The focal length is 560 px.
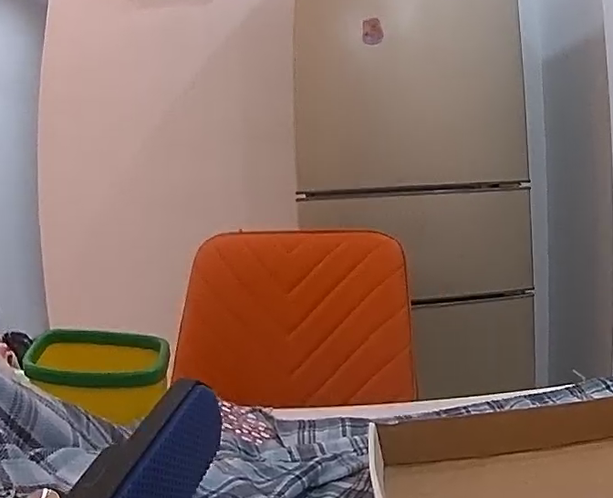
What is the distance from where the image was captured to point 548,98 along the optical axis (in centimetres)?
160.7

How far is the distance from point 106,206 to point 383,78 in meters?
1.033

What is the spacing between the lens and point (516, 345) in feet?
3.950

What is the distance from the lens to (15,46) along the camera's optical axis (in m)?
3.198

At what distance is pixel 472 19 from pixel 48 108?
4.558ft

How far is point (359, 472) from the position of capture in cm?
43.7

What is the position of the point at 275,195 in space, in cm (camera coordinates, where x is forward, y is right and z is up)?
(171.6, -9.6, 16.1)

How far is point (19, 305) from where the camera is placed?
127.95 inches

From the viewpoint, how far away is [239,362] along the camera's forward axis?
0.819 meters

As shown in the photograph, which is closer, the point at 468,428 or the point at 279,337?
the point at 468,428

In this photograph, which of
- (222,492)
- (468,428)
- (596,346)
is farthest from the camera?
(596,346)

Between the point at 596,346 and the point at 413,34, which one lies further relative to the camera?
the point at 596,346

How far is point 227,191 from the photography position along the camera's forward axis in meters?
1.723

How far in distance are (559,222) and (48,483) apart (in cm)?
166.1

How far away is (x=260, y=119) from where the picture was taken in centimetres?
169.7

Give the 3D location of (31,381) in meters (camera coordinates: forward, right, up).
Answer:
(0.453, -0.254, -0.117)

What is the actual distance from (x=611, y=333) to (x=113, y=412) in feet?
4.135

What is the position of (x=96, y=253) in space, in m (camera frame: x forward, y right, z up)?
(1.766, -0.702, -0.019)

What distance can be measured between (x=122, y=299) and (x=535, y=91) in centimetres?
150.7

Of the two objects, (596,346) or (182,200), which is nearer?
(596,346)

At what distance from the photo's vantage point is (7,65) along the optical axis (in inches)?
123.81

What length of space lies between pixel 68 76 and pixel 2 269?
6.269 ft

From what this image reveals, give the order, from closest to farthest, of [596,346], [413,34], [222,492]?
[222,492] < [413,34] < [596,346]
